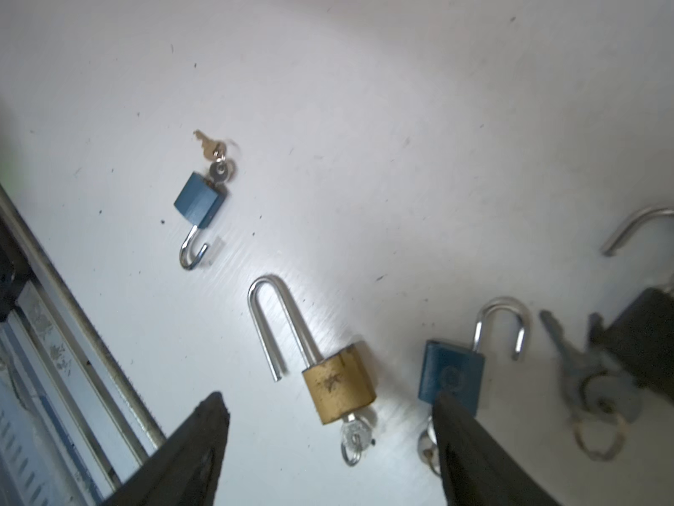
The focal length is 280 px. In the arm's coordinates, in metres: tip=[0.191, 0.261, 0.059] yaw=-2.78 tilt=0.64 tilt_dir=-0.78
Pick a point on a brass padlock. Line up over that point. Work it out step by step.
Brass padlock: pixel (338, 382)
Going straight down, the gripper lands at: (354, 369)
Error right in the picture ≈ -0.008 m
Error up in the picture ≈ -0.006 m
Picture right, in the arm's axes = (cos(yaw), sin(yaw)) = (cos(-2.78), sin(-2.78)) = (-0.935, -0.354)
Picture up, in the arm's axes = (-sin(yaw), cos(yaw)) = (0.354, -0.935)
Move = error right * picture right + error up * picture up = -0.008 * (-0.935, -0.354) + (-0.006) * (0.354, -0.935) = (0.005, 0.008) m
New position = tip + move = (0.191, 0.261) + (0.005, 0.008) = (0.196, 0.269) m
Distance to move = sqrt(0.005^2 + 0.008^2) = 0.009 m
Lined up to begin with (within 0.02 m)? 0.009 < 0.02, so yes
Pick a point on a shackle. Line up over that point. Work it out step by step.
Shackle: pixel (504, 302)
Going straight down, the gripper lands at: (354, 369)
Error right in the picture ≈ 0.066 m
Error up in the picture ≈ 0.030 m
Picture right, in the arm's axes = (cos(yaw), sin(yaw)) = (cos(-2.78), sin(-2.78)) = (-0.935, -0.354)
Picture up, in the arm's axes = (-sin(yaw), cos(yaw)) = (0.354, -0.935)
Move = error right * picture right + error up * picture up = 0.066 * (-0.935, -0.354) + 0.030 * (0.354, -0.935) = (-0.051, -0.051) m
New position = tip + move = (0.191, 0.261) + (-0.051, -0.051) = (0.140, 0.210) m
Distance to move = sqrt((-0.051)^2 + (-0.051)^2) = 0.072 m
Lined up to begin with (within 0.02 m)? 0.072 >= 0.02, so no
